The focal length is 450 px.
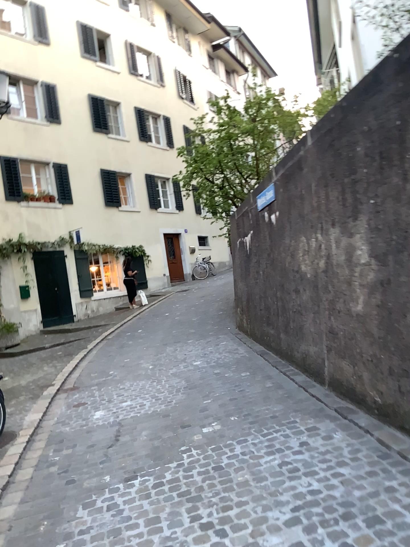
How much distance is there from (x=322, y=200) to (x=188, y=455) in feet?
8.09

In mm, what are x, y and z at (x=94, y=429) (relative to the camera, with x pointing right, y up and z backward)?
(-1009, -1483, -4164)

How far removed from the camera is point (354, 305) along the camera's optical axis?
3627 millimetres

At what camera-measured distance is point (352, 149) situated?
3576mm

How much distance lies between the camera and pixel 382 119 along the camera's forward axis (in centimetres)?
309

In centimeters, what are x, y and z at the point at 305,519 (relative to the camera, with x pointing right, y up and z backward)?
(52, -129, -232)

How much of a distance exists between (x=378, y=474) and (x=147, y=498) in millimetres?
1385

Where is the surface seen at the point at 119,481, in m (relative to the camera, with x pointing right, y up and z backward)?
(-0.57, -1.44, -3.07)

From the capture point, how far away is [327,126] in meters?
4.05

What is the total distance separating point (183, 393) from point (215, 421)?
990 millimetres

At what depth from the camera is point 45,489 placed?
10.2 feet

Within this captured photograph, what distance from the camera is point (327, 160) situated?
4.05 meters

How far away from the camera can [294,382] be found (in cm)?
459

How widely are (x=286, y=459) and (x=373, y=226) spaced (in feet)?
5.70

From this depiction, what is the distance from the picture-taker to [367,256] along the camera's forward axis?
3.41 m

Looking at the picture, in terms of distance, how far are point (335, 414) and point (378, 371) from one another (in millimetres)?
547

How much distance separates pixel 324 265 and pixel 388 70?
1.73 metres

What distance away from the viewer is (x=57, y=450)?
3779mm

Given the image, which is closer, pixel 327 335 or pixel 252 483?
pixel 252 483
